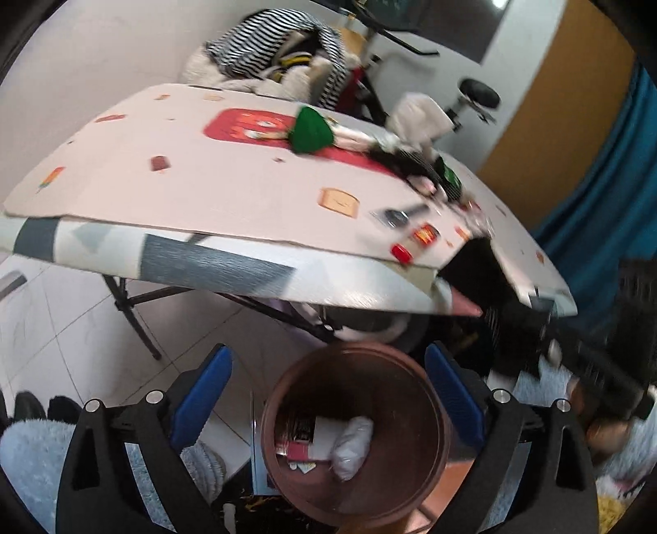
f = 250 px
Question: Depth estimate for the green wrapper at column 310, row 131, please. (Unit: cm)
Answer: Roughly 28.6cm from the viewpoint.

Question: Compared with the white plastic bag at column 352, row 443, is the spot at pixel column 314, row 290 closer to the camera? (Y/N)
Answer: Y

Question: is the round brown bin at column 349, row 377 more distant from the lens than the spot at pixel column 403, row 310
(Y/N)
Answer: Y

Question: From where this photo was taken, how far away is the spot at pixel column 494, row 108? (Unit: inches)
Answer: 29.6in or so.

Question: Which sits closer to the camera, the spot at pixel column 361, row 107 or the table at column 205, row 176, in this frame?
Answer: Going with the table at column 205, row 176.

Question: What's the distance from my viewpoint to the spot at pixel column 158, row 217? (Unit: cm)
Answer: Its depth is about 16.9cm.

